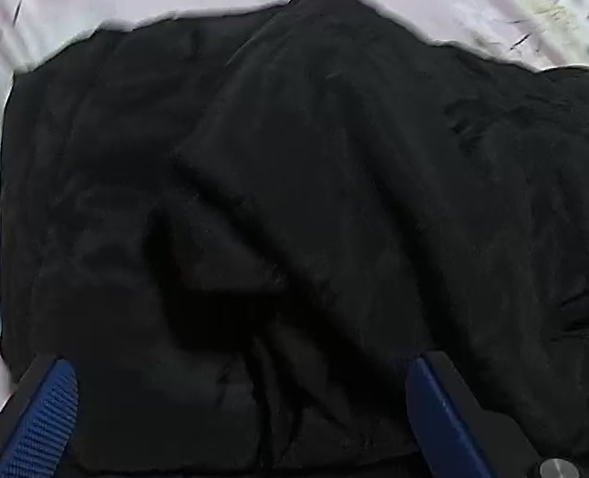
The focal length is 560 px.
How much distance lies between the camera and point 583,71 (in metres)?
0.39

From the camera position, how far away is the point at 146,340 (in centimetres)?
20.5

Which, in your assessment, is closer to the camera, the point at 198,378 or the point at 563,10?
the point at 198,378

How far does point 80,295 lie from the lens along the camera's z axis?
19.8cm

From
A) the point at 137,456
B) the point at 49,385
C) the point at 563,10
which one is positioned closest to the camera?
the point at 49,385

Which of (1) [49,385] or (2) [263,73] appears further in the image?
(2) [263,73]

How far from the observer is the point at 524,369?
7.97 inches

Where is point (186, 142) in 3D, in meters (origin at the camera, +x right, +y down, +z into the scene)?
(-0.041, -0.037, 0.210)

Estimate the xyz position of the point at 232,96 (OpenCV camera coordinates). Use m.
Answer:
(-0.025, -0.057, 0.220)

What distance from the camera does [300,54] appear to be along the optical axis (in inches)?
9.28

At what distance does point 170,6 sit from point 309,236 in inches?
8.77

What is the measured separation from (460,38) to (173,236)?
358 millimetres

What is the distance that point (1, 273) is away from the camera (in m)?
0.19

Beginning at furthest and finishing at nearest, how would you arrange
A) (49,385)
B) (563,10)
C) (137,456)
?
(563,10) → (137,456) → (49,385)

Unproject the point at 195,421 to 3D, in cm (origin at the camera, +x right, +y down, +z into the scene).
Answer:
(-3.7, 7.0, 20.5)

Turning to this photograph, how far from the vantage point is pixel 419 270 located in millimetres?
211

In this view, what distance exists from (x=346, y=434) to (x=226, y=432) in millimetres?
48

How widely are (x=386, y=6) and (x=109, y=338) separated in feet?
1.17

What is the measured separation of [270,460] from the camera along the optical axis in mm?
210

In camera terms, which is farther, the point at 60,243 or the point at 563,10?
the point at 563,10

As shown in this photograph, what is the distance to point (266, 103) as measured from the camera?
8.65 inches

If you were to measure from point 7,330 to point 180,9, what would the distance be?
0.24 metres

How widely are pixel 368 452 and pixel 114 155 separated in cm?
15.8
